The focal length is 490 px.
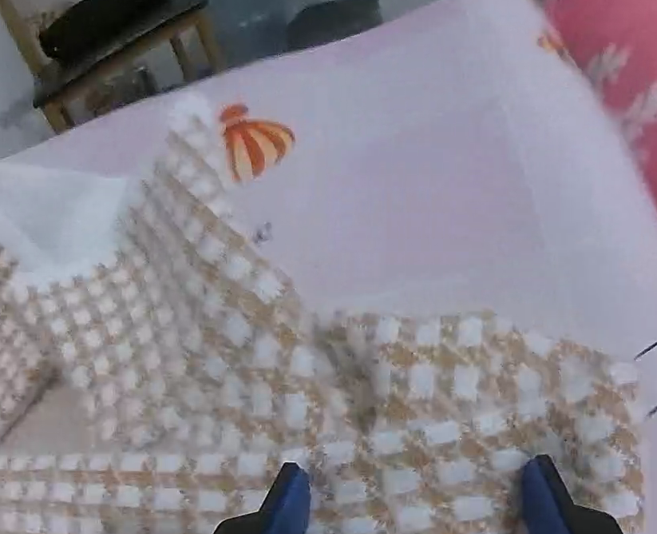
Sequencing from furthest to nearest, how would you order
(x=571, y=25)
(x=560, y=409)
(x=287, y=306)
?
1. (x=571, y=25)
2. (x=287, y=306)
3. (x=560, y=409)

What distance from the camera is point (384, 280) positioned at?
0.557ft

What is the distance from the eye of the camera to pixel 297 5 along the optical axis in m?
1.37

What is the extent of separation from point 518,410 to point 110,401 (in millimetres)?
138

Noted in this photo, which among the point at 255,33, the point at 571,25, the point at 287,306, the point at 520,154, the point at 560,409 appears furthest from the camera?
the point at 255,33

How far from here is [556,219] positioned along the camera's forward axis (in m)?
0.16

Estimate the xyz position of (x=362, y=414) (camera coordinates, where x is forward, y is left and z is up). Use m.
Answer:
(0.125, -0.008, -0.038)

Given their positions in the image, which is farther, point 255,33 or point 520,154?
point 255,33

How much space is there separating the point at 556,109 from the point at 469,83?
5.1cm

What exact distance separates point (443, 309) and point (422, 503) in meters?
0.07

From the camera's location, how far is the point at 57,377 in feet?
0.62

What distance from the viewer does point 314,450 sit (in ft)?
0.40

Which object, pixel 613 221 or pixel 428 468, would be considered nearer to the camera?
pixel 428 468

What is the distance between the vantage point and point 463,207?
18.2 centimetres

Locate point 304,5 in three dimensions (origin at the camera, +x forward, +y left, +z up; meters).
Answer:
(1.378, 0.106, 0.817)

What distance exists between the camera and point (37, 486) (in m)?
0.14

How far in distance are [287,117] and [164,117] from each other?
0.13m

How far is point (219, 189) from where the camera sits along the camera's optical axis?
0.17m

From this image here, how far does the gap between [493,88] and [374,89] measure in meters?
0.07

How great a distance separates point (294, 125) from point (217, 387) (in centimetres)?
17.1

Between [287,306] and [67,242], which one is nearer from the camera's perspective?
[287,306]

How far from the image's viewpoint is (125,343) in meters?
0.17

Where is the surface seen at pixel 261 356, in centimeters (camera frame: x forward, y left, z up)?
(14.5, 2.0, -2.6)
